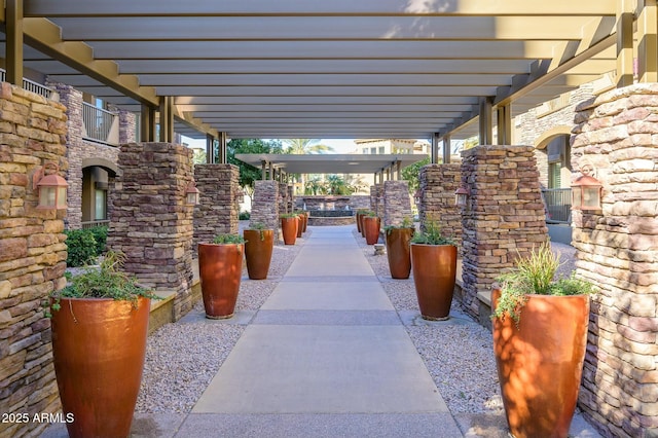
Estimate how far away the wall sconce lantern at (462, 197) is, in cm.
644.9
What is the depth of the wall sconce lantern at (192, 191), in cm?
648.0
